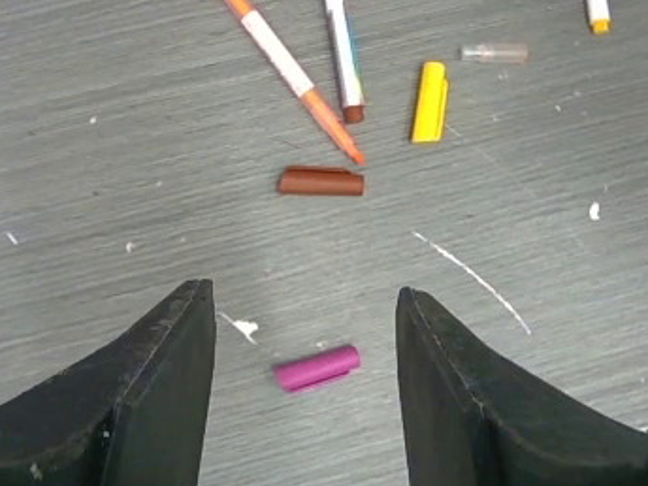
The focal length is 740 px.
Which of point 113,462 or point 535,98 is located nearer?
point 113,462

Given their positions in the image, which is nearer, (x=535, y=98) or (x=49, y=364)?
(x=49, y=364)

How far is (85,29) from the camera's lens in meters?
0.362

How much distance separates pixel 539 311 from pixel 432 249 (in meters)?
0.064

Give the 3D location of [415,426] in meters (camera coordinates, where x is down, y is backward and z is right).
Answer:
(0.029, -0.120, 0.015)

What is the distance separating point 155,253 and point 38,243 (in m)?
0.057

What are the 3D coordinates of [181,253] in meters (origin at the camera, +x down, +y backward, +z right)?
(0.005, -0.364, -0.070)

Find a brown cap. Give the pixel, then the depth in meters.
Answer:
(321, 183), 0.361 meters

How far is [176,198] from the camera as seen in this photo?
364mm

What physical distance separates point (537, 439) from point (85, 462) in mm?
43

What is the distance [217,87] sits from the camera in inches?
14.48

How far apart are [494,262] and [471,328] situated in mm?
35

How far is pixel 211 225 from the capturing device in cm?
36.6

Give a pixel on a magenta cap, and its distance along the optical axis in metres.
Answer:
(317,364), 0.360 metres

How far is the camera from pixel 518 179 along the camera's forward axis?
382mm

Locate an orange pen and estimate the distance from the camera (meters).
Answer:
[277, 53], 0.364 meters

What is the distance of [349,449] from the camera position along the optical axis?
1.211 feet

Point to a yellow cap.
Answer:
(428, 102)

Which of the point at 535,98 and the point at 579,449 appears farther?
the point at 535,98

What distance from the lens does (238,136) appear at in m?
0.368

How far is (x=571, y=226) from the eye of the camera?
0.384 metres
